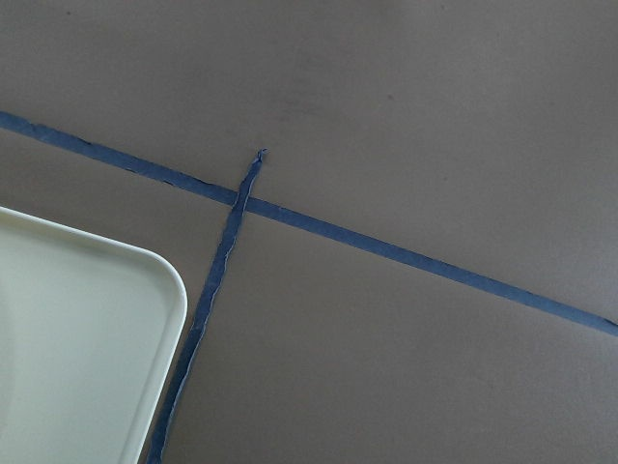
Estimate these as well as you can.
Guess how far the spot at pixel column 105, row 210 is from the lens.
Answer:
27.7 cm
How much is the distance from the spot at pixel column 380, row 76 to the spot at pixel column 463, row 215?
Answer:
11.8 cm
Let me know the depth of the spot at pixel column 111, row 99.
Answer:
28.8 cm
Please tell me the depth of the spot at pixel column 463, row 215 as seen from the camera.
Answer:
32.8 cm
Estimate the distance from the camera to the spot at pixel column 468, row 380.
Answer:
31.0 cm
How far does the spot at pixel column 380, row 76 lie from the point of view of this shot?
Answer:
33.1 cm
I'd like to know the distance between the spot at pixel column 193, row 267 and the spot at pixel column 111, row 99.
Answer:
12.0 cm
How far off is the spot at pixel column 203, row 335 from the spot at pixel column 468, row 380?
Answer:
18.3 cm
